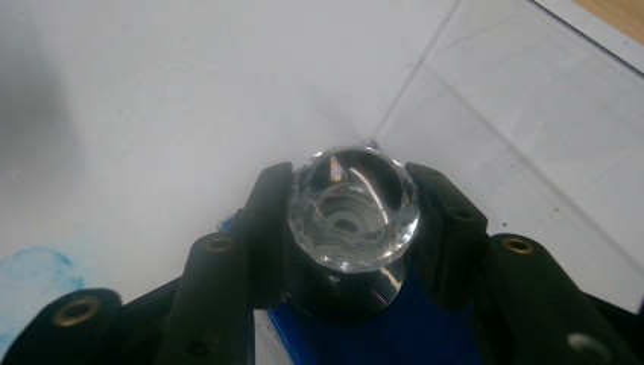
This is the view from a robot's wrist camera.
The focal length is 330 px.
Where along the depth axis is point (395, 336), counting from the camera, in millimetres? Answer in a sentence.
The distance between the lens and point (395, 336) is 127 millimetres.

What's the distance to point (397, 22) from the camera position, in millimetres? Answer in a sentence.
Point (397, 22) is at a depth of 239 millimetres.

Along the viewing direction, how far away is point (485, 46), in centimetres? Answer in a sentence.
The range from the camera to point (485, 46) is 22.9 centimetres.

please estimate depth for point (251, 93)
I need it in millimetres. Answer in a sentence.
In camera coordinates, point (251, 93) has a depth of 203 millimetres.

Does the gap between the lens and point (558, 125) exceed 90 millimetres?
Yep

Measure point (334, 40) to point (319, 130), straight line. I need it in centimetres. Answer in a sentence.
Measured point to point, point (334, 40) and point (319, 130) are 7.8 centimetres apart.

